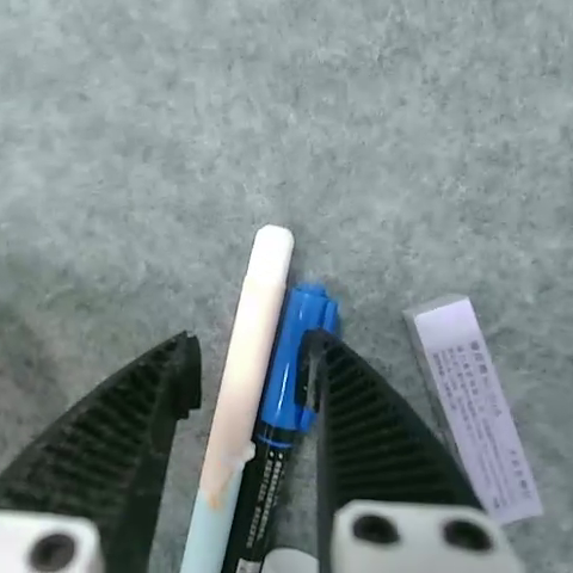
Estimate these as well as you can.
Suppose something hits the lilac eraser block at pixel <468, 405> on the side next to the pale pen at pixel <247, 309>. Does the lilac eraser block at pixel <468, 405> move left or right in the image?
right
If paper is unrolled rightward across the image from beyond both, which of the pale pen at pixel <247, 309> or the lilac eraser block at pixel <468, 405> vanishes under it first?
the pale pen
